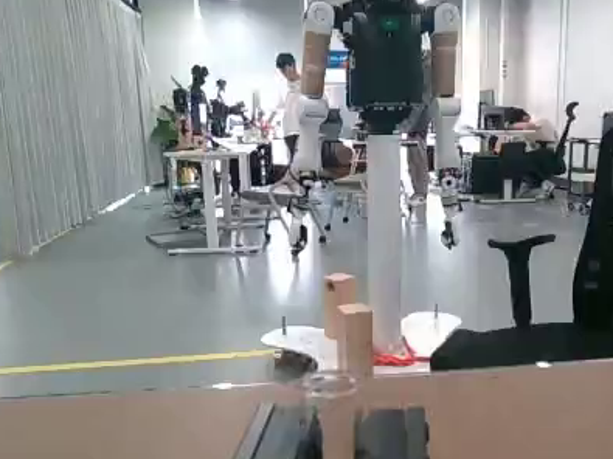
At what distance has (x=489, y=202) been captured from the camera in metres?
6.615

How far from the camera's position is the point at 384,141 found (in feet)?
6.616

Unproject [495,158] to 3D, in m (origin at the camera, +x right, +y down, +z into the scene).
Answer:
(2.111, -0.788, 6.521)

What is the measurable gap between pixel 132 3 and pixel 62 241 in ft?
10.815

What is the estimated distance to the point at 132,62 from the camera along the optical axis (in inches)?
302.87

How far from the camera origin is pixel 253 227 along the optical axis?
5392 millimetres

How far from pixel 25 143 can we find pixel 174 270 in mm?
1700

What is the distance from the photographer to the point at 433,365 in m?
1.850

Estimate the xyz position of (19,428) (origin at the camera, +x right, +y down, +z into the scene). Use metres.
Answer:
(-0.219, 0.154, 0.484)

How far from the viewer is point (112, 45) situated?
7009mm

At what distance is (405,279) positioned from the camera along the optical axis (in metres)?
3.769

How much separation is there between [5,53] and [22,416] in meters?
4.704

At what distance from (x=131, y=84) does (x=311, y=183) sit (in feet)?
20.500

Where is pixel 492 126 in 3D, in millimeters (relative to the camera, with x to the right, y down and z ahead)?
(2126, -1179, 6687)

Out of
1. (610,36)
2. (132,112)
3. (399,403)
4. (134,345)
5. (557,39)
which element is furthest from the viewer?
(132,112)

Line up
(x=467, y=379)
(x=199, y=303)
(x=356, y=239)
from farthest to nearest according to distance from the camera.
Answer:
(x=356, y=239), (x=199, y=303), (x=467, y=379)

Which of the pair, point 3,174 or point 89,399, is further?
point 3,174

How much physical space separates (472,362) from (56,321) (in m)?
2.447

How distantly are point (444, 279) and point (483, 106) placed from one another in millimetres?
3653

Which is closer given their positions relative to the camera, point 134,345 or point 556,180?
point 134,345

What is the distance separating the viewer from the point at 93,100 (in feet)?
21.057

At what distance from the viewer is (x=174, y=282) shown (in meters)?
3.799

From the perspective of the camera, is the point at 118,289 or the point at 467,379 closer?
the point at 467,379
